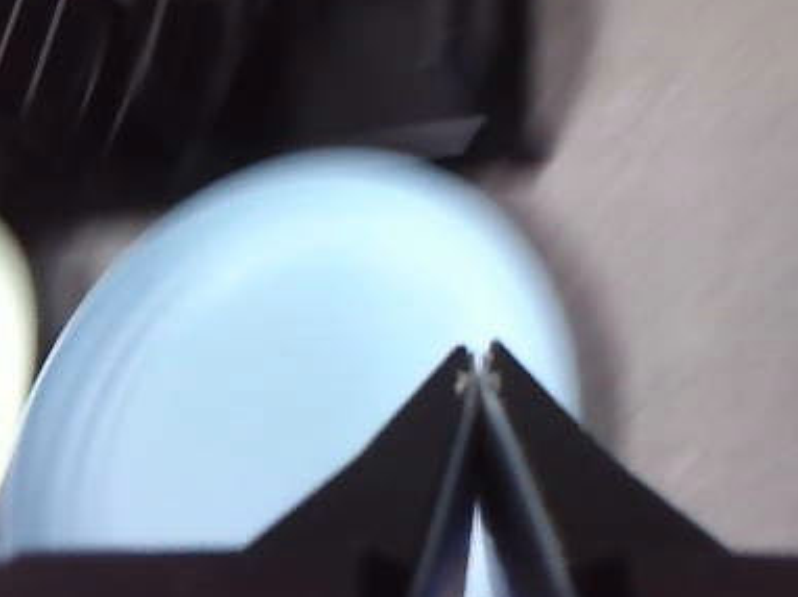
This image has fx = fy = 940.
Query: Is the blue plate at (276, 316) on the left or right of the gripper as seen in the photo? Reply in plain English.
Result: Aligning the TCP with the blue plate requires a shift to the left.
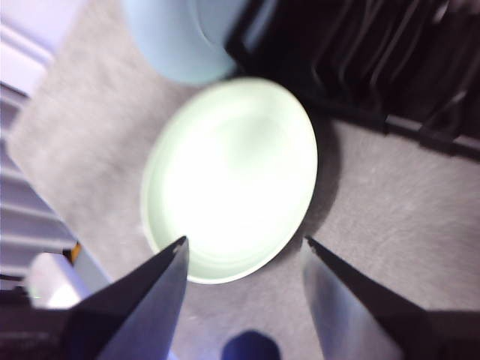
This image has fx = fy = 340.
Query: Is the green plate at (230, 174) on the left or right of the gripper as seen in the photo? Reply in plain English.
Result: Aligning the TCP with the green plate requires a shift to the left.
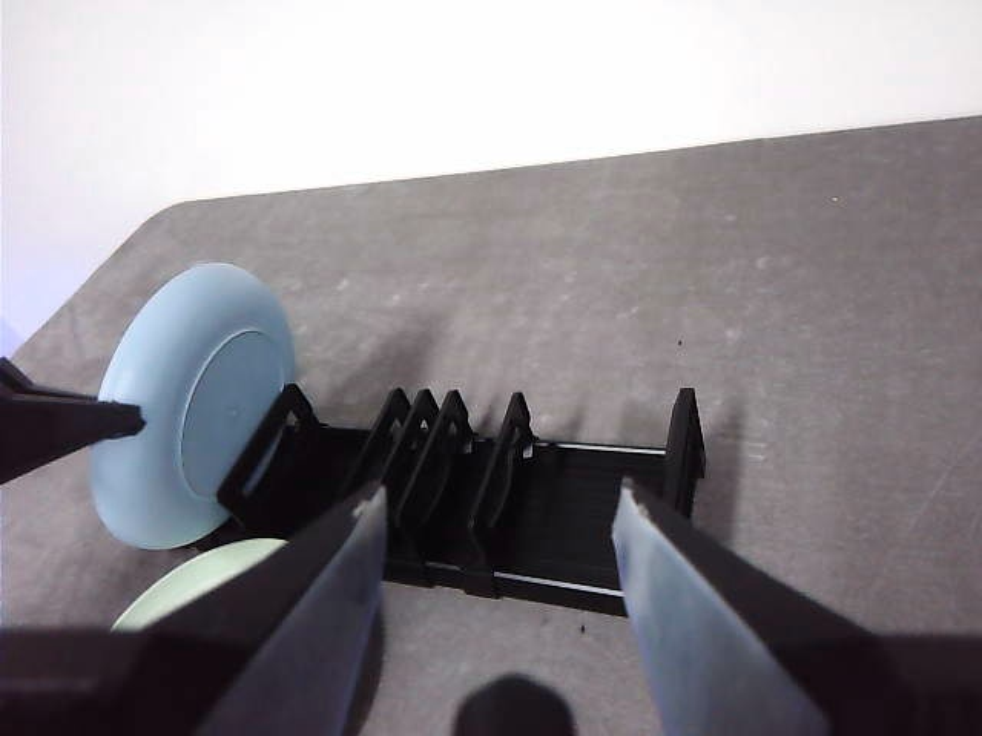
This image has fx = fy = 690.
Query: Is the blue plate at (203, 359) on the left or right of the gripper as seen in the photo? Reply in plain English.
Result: Aligning the TCP with the blue plate requires a shift to the left.
